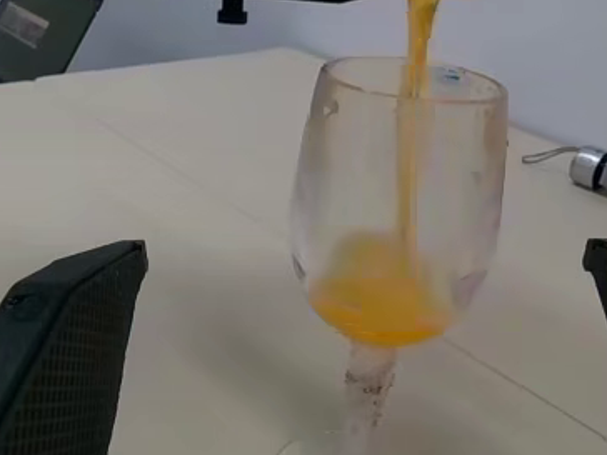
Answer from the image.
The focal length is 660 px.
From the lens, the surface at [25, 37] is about 43.9 inches away.
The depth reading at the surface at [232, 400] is 12.5 inches.
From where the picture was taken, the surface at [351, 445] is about 10.8 inches away.
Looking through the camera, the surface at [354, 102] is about 7.4 inches away.
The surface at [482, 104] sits 7.5 inches from the camera.
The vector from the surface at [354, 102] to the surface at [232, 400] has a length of 7.2 inches.
